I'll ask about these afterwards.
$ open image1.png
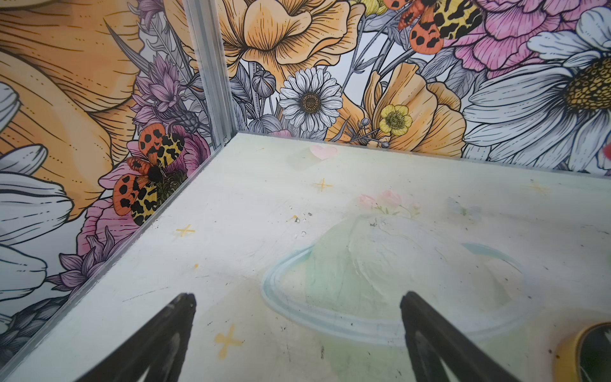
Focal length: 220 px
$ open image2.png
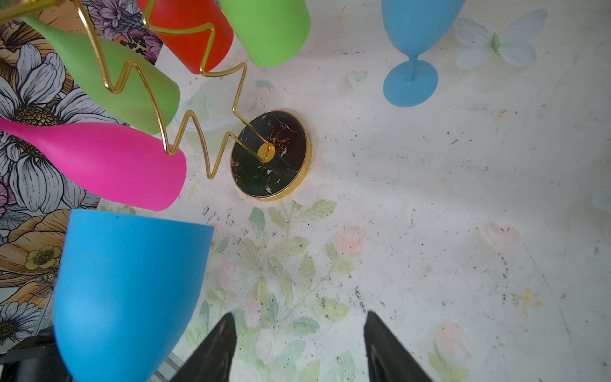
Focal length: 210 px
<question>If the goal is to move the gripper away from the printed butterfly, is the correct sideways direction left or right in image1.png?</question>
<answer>Right.</answer>
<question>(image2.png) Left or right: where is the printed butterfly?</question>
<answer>Right.</answer>
